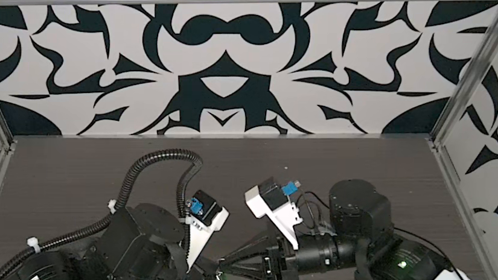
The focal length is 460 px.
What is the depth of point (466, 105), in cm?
116.0
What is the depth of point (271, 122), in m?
1.243
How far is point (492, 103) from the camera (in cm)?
105.8
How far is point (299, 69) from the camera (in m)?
1.126
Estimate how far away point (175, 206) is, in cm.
51.4
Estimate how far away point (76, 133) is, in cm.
127.2
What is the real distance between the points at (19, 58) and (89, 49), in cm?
17.5
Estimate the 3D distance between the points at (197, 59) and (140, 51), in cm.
13.5
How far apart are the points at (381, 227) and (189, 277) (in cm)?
23.6
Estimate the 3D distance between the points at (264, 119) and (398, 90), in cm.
34.4
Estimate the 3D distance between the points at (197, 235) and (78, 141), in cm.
80.6
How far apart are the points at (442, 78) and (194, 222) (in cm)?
91.8
